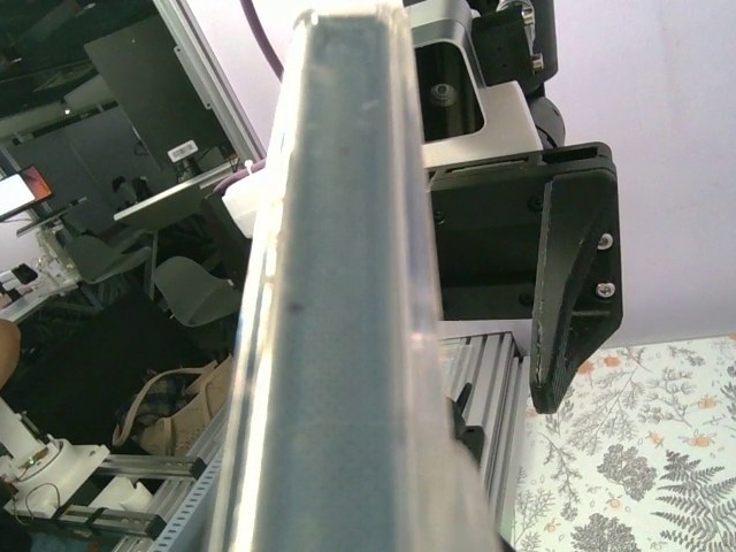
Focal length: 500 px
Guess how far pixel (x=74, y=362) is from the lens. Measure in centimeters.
134.0 centimeters

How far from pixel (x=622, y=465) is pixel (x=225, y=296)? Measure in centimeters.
188.6 centimeters

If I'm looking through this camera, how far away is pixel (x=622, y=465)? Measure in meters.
0.553 meters

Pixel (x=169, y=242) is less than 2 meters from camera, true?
No

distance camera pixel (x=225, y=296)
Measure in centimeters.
219.5 centimeters

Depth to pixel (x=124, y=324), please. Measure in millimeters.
1512 millimeters

